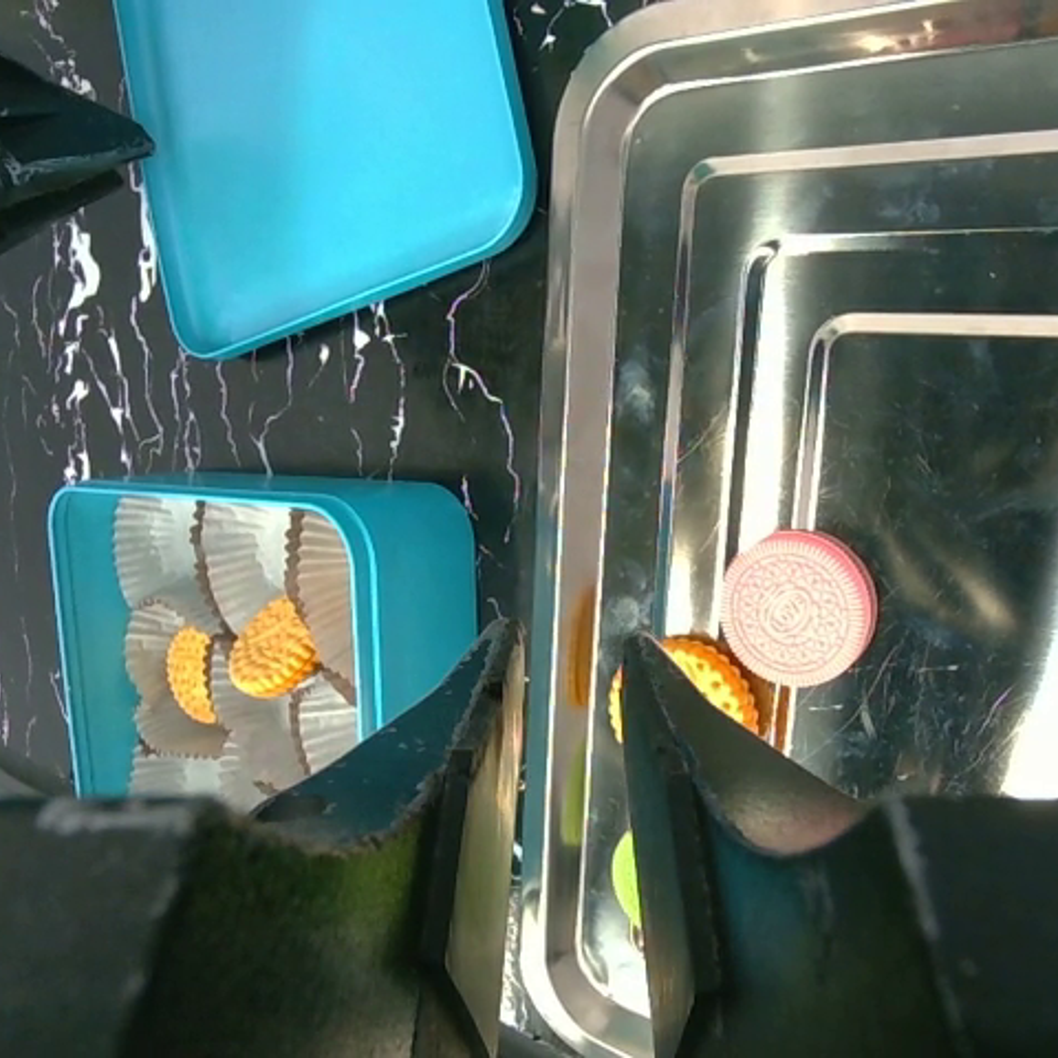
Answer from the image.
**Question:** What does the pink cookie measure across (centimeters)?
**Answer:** 4.5

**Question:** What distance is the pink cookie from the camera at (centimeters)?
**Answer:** 24.9

